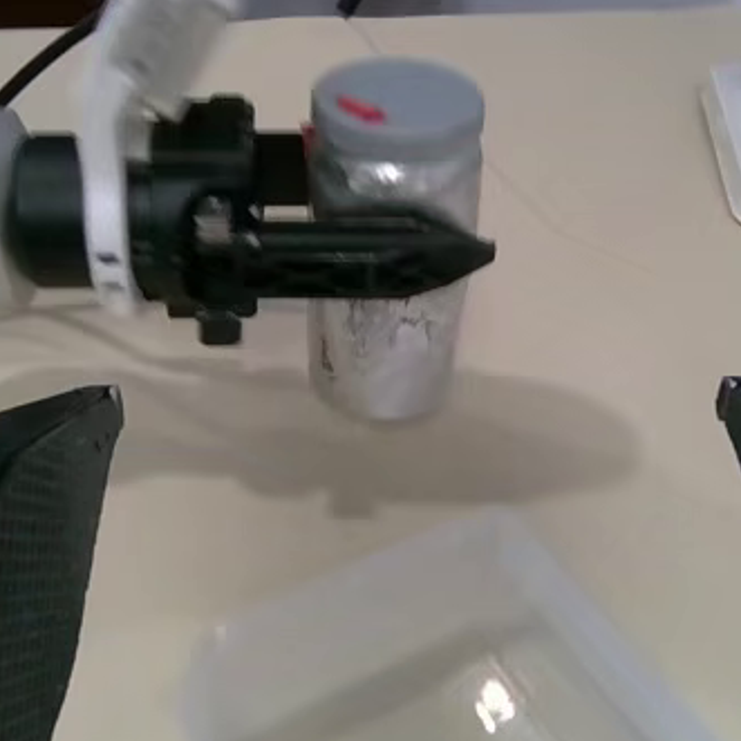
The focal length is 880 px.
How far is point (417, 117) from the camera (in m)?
0.25
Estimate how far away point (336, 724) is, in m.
0.25
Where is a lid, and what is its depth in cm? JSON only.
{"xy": [386, 106], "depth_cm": 25.2}
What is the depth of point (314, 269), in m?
0.24
